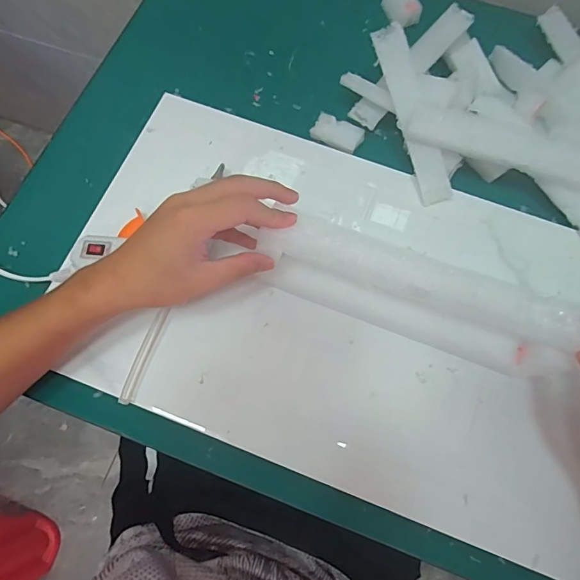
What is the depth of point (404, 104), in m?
0.393
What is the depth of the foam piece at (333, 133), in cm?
43.5
